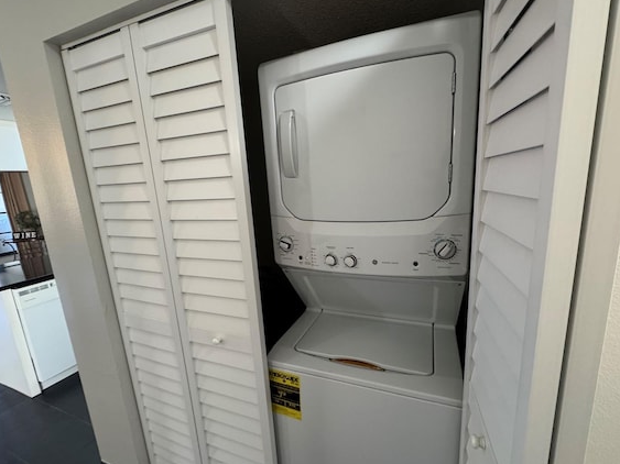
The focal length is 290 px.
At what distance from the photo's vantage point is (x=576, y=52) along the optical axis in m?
0.34

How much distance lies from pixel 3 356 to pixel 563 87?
3.64m

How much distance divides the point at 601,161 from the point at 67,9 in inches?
59.9

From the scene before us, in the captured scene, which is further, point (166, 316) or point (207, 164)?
point (166, 316)

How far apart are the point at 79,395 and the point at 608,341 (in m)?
3.15

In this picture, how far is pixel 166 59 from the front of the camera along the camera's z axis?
967mm

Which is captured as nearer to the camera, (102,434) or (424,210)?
(424,210)

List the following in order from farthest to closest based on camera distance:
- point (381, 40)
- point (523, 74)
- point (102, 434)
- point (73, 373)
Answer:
point (73, 373)
point (102, 434)
point (381, 40)
point (523, 74)

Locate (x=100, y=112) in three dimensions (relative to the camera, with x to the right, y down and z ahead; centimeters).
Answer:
(-80, -46, 114)

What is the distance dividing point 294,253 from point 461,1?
1.24 metres

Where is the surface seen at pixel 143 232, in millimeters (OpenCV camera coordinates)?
(-669, 4, 1188)

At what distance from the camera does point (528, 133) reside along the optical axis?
1.52 feet

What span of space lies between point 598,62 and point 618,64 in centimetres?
2

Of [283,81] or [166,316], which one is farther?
[166,316]

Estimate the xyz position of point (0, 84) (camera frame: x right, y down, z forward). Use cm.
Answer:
(-282, -135, 274)

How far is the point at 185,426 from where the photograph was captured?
1357 millimetres

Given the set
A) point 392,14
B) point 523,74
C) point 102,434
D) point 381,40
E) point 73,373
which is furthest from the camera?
point 73,373

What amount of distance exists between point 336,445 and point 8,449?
7.38ft

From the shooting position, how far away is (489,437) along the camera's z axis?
0.62m

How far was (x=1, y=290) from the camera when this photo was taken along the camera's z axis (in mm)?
2118

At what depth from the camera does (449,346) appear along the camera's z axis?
1122 mm

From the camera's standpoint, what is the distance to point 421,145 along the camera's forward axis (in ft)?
3.03

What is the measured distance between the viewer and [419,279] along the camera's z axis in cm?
104
